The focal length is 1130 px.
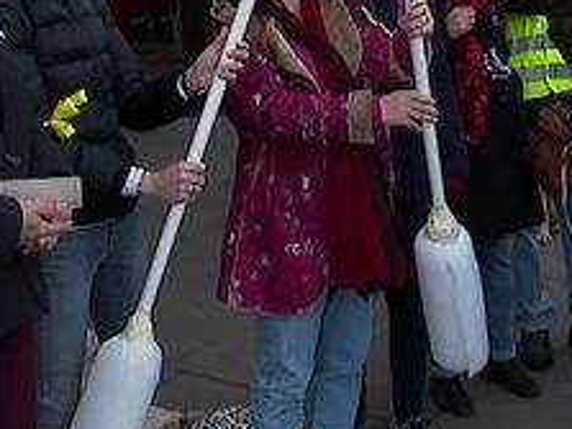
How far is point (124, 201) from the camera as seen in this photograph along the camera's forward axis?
9.35ft

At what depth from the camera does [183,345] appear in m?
4.64

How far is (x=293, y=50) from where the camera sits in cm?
291

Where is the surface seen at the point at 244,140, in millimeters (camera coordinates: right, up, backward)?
(-107, 199, -3022)

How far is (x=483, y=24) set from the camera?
12.5 feet

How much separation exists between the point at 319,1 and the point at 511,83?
1204 mm

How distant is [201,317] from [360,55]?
7.12ft

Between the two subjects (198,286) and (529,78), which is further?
(198,286)

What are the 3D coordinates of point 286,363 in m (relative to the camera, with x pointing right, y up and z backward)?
(0.00, -0.39, -3.07)

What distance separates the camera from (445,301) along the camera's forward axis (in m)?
3.01

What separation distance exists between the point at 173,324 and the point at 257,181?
6.54ft

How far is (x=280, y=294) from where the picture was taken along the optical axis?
2956mm

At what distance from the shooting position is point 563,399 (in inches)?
156

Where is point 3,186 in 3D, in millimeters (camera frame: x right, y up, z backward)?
(-509, 55, -2132)

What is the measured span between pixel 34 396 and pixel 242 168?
0.85m

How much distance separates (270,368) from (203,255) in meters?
2.79

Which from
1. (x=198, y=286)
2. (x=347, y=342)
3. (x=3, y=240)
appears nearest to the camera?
(x=3, y=240)

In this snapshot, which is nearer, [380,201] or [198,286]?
[380,201]

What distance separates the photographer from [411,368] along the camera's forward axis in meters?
3.48

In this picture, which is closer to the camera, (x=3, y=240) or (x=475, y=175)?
(x=3, y=240)

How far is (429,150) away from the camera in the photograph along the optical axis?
3008mm

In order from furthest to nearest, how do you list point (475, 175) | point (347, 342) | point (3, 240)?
1. point (475, 175)
2. point (347, 342)
3. point (3, 240)

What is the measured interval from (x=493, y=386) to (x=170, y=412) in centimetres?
115
